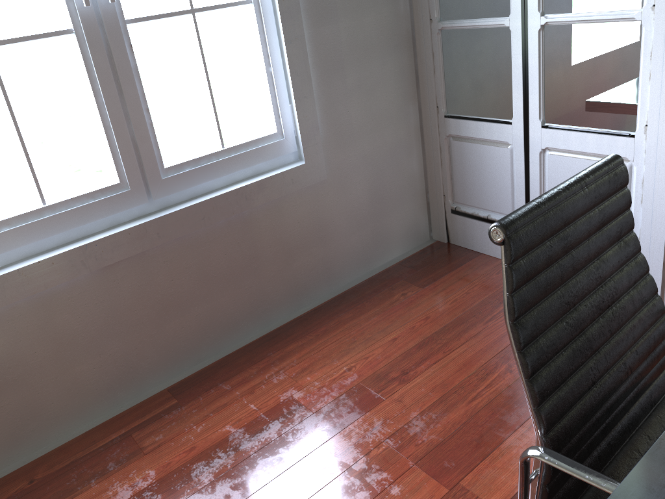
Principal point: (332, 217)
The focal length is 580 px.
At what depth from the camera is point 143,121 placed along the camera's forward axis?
2204 mm

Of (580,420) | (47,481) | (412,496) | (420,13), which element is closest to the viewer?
(580,420)

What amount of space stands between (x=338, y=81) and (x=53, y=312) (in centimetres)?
153

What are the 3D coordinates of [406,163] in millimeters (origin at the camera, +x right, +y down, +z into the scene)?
(396, -287, 3063)

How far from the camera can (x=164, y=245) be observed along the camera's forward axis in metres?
2.29

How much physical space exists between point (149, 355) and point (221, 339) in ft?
1.08

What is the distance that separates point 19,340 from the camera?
203cm

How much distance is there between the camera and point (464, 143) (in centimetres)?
289

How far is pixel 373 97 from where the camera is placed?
2.82 meters

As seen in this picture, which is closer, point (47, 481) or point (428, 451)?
point (428, 451)

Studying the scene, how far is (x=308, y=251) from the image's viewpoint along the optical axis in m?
2.77

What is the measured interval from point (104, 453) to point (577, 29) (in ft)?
7.82

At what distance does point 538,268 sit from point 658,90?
1.44 meters

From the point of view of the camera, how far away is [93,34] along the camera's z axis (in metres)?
2.03

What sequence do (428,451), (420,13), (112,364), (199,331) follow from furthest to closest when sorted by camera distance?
(420,13)
(199,331)
(112,364)
(428,451)

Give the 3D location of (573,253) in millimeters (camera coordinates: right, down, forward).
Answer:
(454, 67, 1086)

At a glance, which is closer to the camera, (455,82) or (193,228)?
(193,228)

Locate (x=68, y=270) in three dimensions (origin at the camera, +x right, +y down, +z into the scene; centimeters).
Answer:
(-95, 19, 207)

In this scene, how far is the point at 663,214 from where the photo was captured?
7.25ft

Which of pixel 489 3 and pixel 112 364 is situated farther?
pixel 489 3

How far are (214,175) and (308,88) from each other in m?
0.57

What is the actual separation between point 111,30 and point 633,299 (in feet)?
6.11

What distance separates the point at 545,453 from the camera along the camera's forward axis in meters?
0.95
